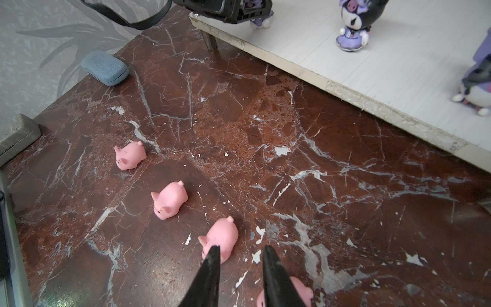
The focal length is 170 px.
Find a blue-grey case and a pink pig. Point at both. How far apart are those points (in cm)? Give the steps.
Blue-grey case: pixel (103, 66), depth ≈ 39.3 cm
Pink pig: pixel (130, 156), depth ≈ 26.4 cm
Gap across the image ≈ 23.7 cm
Depth gap = 39.3 − 26.4 = 12.9 cm
Distance = √(gap across the image² + depth gap²) = √(23.7² + 12.9²) = 27.0 cm
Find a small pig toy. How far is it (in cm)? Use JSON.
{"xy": [222, 236], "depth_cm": 17.8}
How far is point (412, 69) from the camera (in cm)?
16.6
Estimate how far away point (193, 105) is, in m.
0.314
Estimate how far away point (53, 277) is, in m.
0.225
